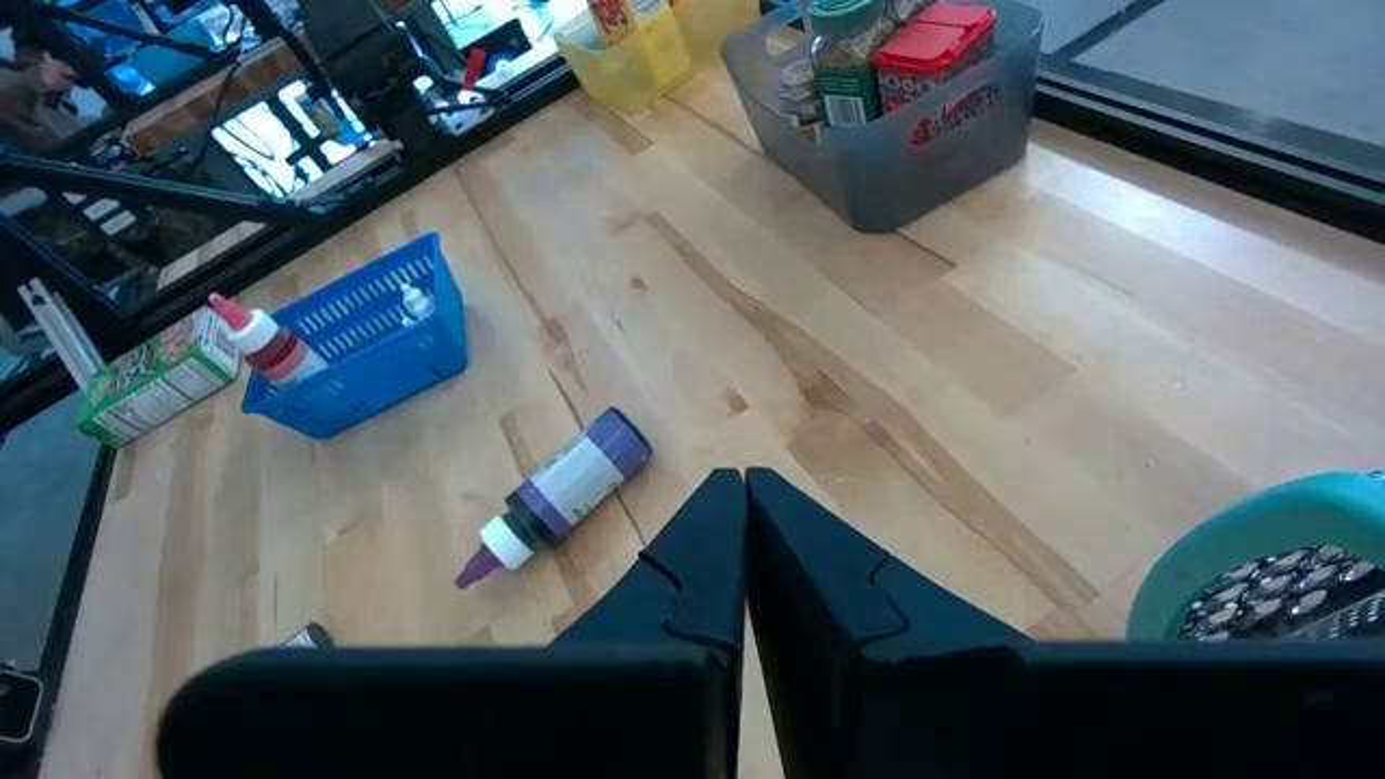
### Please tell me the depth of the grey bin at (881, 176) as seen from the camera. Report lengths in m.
0.403 m

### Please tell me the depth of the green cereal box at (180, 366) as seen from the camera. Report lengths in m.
0.583 m

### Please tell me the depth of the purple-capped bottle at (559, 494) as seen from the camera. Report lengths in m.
0.355 m

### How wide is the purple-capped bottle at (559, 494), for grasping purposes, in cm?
3.4 cm

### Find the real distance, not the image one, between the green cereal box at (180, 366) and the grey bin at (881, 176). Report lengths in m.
0.579 m

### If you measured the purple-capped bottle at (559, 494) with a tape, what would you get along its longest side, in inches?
4.7 in

